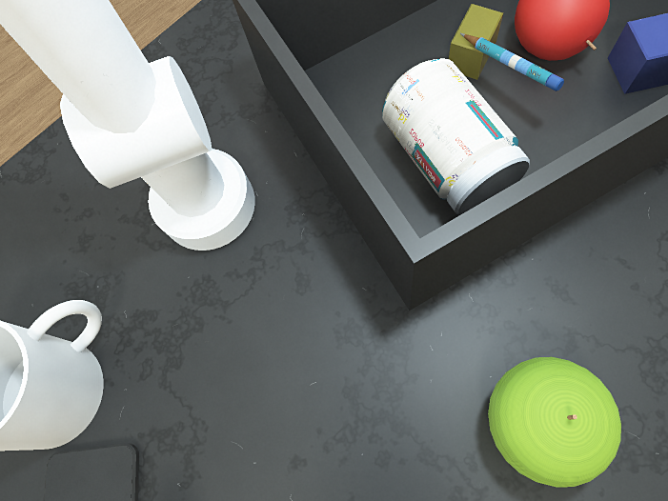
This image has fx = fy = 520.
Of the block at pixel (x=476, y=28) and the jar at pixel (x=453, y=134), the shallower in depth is the jar.
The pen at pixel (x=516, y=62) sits 41 cm from the camera.
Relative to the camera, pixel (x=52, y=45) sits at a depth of 25 cm.
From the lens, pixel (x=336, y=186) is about 42 cm away.
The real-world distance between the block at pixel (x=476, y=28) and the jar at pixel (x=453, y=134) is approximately 13 cm.
